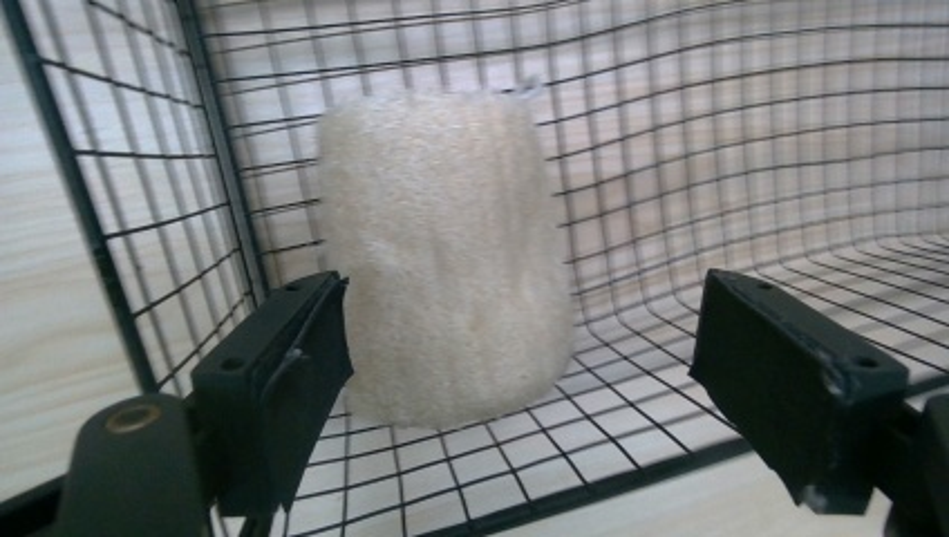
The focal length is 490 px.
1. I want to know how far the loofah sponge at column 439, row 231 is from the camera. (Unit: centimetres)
Roughly 10.9 cm.
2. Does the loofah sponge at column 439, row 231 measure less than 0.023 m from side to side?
No
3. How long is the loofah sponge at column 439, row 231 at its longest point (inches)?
My estimate is 2.9 in.
